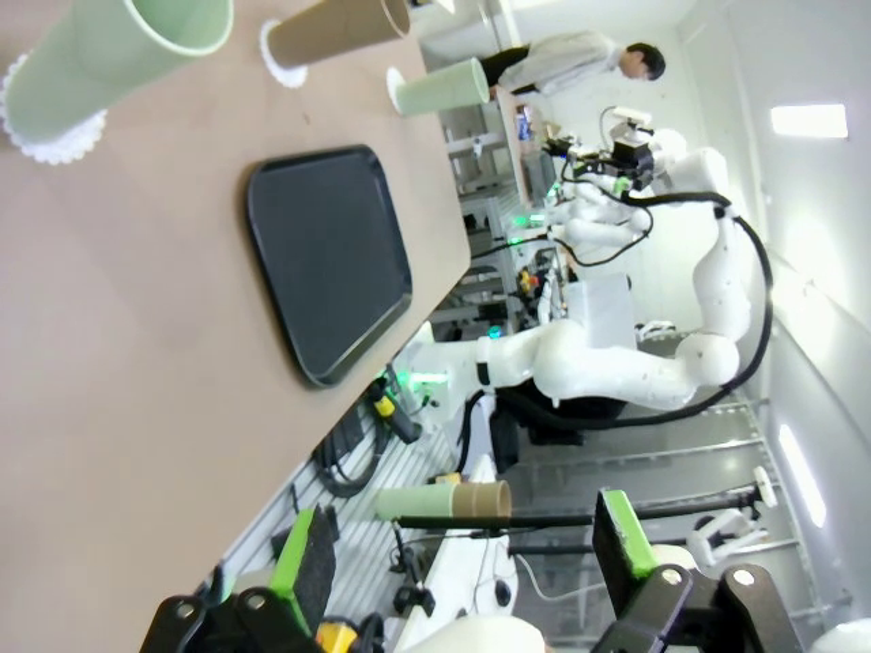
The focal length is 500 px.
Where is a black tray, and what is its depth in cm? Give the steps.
Position in the image: (321, 216)
Opposite edges: (304, 155), (359, 356)
Span in pixels = √((359 - 304)² + (356 - 155)²) = 208 px
Actual span ≈ 26.0 cm
Depth = focal length · actual span / span in pixels = 500 · 26.0 / 208 = 62.5 cm
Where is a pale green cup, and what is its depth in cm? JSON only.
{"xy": [455, 87], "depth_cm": 82.6}
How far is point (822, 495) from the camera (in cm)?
251.6
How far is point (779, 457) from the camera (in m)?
3.170
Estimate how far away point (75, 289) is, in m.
0.282
